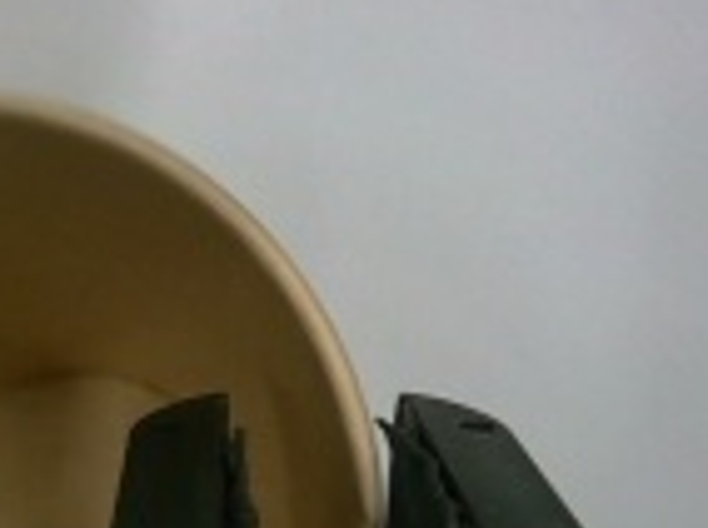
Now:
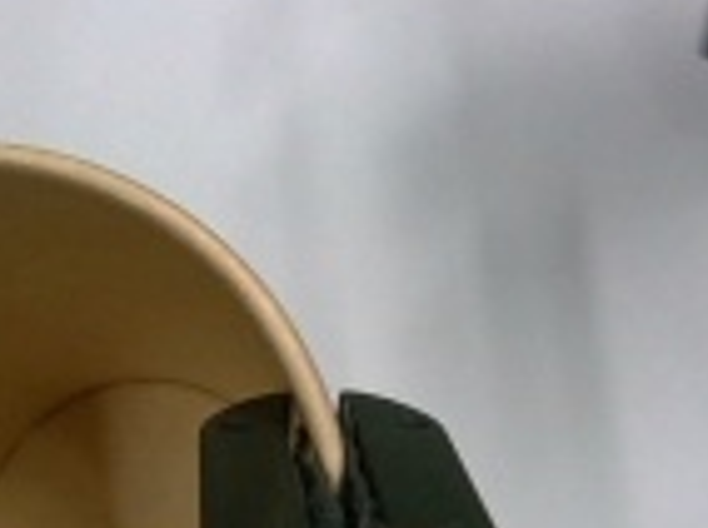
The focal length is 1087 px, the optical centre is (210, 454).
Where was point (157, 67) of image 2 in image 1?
out of view
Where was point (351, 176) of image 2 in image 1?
out of view
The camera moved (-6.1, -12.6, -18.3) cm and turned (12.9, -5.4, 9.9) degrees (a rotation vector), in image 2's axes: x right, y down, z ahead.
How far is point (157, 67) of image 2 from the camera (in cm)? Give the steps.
In image 1: out of view, so can't triangulate
Estimated depth: about 48.0 cm
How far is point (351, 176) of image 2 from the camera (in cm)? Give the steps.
In image 1: out of view, so can't triangulate
Estimated depth: about 44.7 cm
